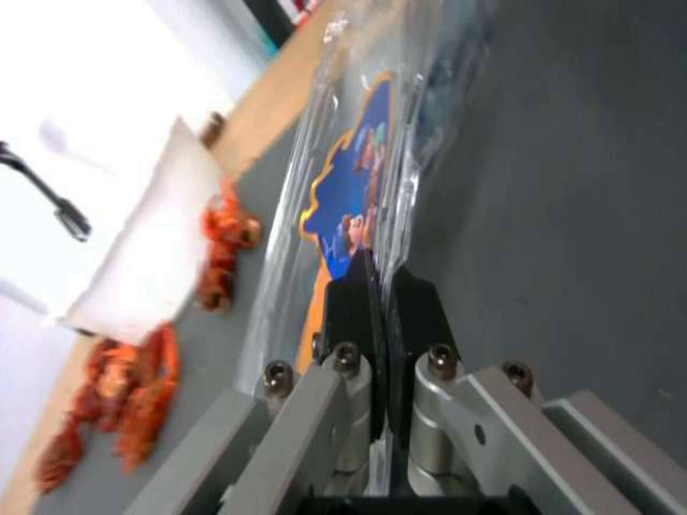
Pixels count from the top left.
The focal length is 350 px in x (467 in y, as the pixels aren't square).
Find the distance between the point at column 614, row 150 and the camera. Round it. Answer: 13 centimeters, roughly.
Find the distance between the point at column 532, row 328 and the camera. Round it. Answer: 12 centimeters, roughly.
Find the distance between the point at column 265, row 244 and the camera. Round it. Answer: 30 centimeters, roughly.
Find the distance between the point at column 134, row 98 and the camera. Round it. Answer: 62 centimeters, roughly.
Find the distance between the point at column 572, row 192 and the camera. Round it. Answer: 13 centimeters, roughly.
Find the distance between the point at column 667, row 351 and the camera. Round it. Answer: 10 centimeters, roughly.
